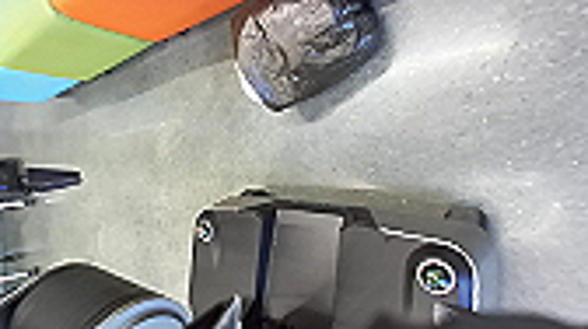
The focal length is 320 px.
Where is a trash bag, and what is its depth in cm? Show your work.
Position in the image: (306, 40)
Opposite edges: (239, 56), (369, 56)
Span in pixels = 369 - 239 = 130 px
Physical span ≈ 32.0 cm
Distance = focal length · physical span / span in pixels = 320 · 32.0 / 130 = 78.8 cm
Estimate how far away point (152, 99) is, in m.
1.399
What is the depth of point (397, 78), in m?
0.792
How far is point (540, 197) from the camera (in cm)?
63.8
